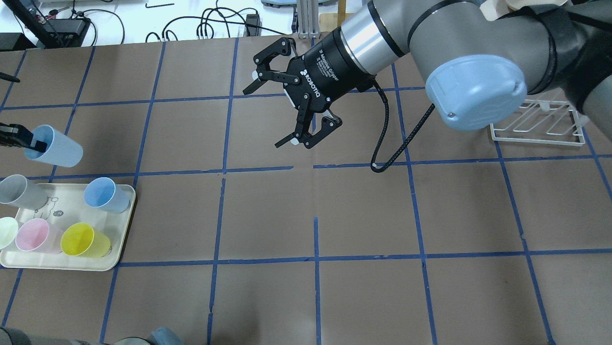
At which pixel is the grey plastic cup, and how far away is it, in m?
(15, 189), 0.851 m
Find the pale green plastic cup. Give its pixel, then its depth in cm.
(9, 229), 80.1 cm
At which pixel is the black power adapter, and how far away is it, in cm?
(253, 27), 118.5 cm
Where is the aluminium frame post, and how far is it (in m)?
(308, 10), 0.973 m
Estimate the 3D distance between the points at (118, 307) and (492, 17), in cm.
88.5
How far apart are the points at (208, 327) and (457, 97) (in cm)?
69.7
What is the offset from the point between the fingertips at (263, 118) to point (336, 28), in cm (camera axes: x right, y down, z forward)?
10.3, -9.2, -10.4
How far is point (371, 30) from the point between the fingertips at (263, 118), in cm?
20.8
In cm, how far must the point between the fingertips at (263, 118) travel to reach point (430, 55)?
26.7
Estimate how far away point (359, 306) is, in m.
0.74
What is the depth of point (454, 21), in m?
0.31
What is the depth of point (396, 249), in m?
0.79
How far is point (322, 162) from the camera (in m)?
0.89
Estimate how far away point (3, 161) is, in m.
0.95
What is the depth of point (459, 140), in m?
0.90
